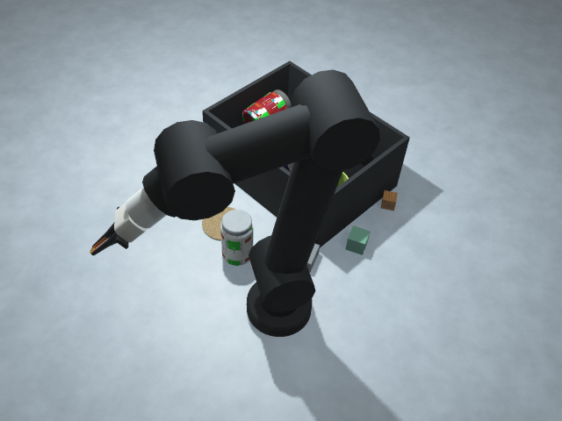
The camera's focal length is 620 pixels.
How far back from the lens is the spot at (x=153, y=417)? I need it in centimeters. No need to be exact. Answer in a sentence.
The spot at (x=153, y=417) sits about 118 cm away.
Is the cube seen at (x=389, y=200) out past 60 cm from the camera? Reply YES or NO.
YES
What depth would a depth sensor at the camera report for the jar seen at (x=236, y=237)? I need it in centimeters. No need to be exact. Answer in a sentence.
Its depth is about 134 cm.
